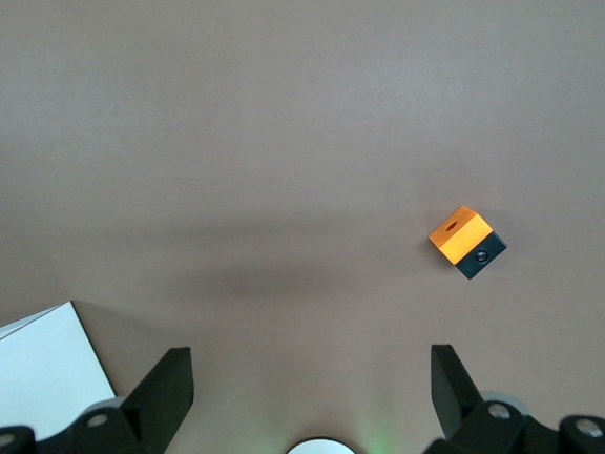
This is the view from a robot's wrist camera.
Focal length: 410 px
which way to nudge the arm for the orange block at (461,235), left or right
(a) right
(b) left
a

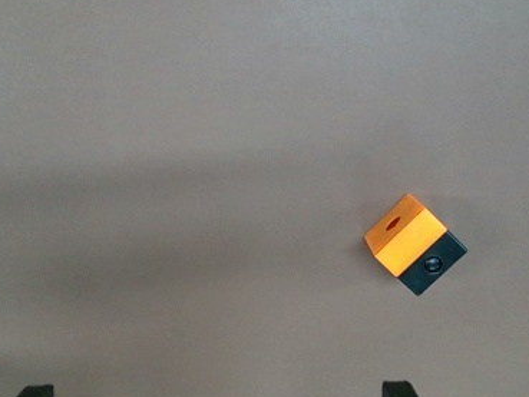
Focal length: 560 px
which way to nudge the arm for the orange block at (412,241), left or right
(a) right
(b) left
a

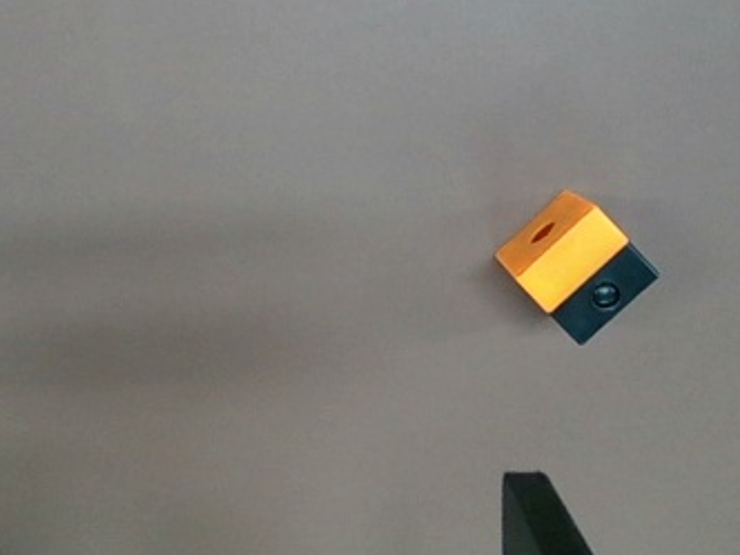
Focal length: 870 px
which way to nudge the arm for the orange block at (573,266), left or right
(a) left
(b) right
b

